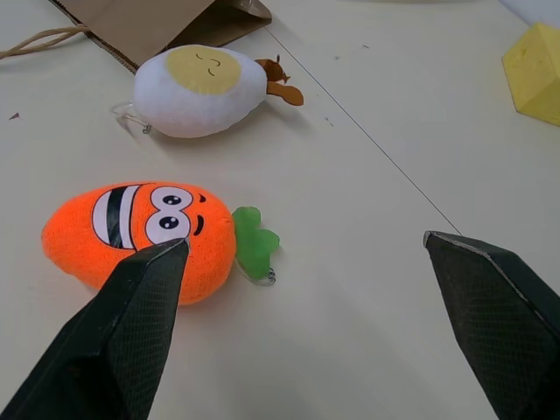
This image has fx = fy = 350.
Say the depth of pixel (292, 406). 18 centimetres
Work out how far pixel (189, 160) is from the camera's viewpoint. 25 centimetres
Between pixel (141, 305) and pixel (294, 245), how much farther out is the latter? 16 centimetres
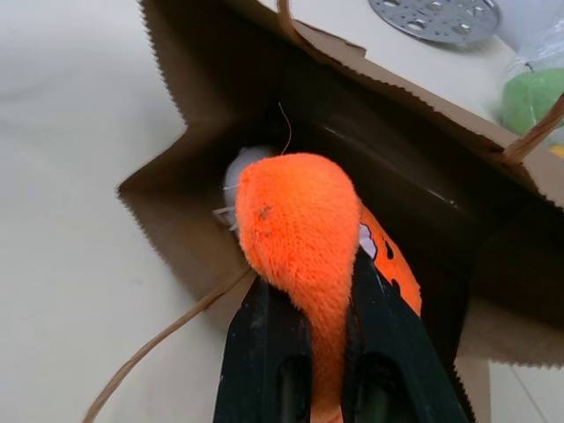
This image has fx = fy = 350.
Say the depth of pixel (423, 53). 42 centimetres
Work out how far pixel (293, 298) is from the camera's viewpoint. 7 centimetres
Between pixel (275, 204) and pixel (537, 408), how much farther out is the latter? 14 centimetres
